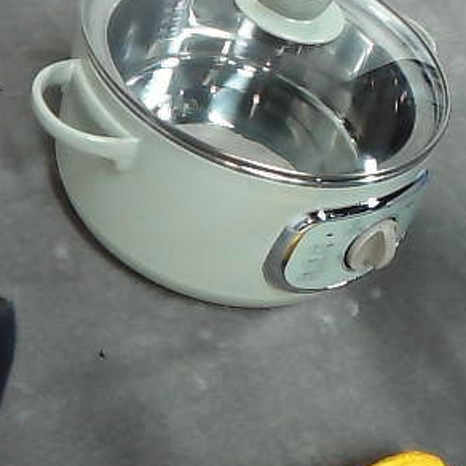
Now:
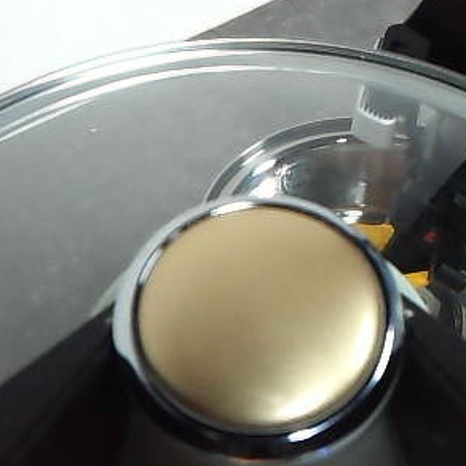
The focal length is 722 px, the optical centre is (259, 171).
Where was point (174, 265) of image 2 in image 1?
moved
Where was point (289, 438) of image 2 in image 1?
moved
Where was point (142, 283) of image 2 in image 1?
moved
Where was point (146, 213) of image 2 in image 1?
out of view
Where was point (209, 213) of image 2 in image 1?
moved
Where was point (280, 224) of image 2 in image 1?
moved
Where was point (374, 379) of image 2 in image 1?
moved
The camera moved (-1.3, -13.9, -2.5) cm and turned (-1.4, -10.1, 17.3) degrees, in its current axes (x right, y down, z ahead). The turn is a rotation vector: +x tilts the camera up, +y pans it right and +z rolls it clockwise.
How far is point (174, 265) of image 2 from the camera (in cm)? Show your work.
In image 1: it moved, so can't triangulate
Depth: about 10.6 cm
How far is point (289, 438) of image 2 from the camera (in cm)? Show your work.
In image 1: it moved, so can't triangulate
Depth: about 8.9 cm
